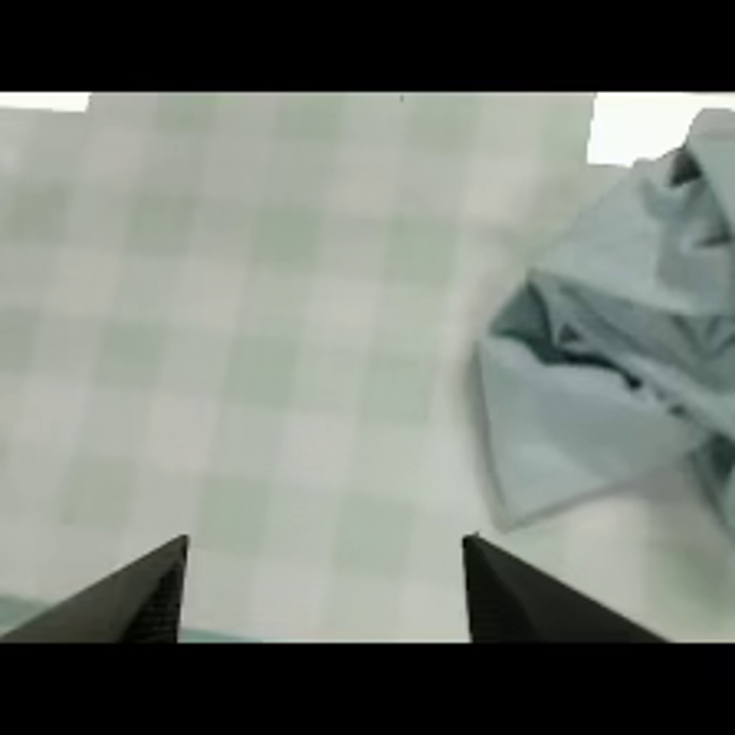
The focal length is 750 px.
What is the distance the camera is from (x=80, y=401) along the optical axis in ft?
1.414

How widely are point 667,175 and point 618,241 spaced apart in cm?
4.3

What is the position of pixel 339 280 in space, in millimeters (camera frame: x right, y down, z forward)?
(12, -73, 428)

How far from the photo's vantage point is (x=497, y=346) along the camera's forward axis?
405 mm

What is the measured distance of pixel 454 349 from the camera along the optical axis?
1.346ft

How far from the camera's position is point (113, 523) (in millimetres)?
412

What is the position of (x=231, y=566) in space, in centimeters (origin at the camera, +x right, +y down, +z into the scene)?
(-4.7, 8.4, 39.9)

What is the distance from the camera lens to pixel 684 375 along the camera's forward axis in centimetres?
38.3

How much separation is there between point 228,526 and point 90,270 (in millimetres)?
175

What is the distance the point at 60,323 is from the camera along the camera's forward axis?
0.442 metres

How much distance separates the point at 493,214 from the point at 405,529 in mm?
184

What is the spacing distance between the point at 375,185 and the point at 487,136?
0.070 meters

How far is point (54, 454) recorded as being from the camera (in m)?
0.426

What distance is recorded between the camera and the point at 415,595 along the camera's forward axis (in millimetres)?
384

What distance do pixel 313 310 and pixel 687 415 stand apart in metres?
0.203

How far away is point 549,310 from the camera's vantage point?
1.315 ft

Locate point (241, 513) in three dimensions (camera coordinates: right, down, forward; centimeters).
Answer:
(-4.2, 5.7, 40.5)

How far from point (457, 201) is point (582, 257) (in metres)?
0.077
